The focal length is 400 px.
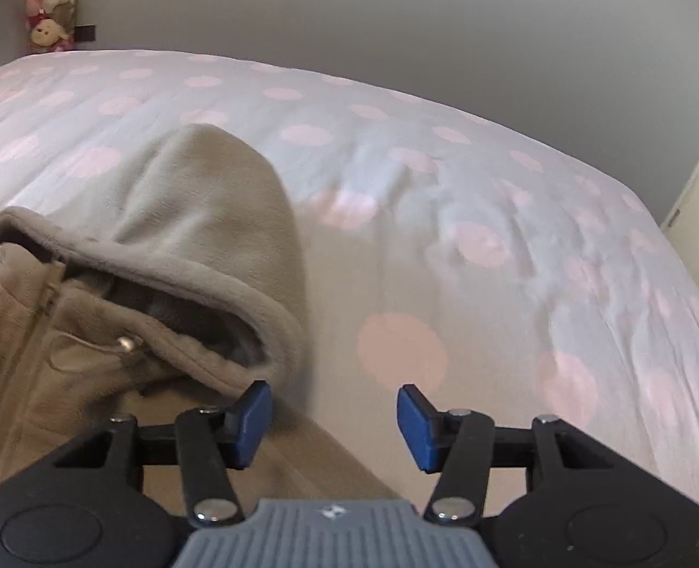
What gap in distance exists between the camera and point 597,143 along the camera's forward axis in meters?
1.47

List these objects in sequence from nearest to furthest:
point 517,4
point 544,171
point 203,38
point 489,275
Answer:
1. point 489,275
2. point 544,171
3. point 517,4
4. point 203,38

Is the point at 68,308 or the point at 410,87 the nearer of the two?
the point at 68,308

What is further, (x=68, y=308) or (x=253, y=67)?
(x=253, y=67)

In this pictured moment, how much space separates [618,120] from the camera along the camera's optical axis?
137.8 centimetres

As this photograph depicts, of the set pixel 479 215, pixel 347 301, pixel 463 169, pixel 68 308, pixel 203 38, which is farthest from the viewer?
pixel 203 38

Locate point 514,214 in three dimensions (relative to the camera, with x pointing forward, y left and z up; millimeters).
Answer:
(535, -233, 100)

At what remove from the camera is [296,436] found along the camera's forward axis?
23.8 cm

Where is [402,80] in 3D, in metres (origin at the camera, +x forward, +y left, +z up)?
(1.472, -0.218, 0.818)

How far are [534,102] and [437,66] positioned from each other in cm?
42.5

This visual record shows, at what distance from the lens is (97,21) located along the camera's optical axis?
1375 millimetres

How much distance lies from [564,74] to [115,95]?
5.184 ft

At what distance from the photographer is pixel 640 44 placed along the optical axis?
1.13 m

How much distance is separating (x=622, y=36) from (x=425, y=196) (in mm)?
1510

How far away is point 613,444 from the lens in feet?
0.95

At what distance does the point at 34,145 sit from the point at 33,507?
0.59 m

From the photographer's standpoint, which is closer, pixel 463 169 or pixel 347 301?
pixel 347 301

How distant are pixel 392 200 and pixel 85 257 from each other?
36.4 centimetres

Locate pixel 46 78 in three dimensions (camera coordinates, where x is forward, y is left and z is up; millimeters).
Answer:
(620, 663, 465)

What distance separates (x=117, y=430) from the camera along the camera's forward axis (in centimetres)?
7.7

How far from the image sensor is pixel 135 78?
645 mm

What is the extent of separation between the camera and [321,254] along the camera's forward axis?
376mm

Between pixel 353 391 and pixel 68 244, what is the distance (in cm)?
20.6
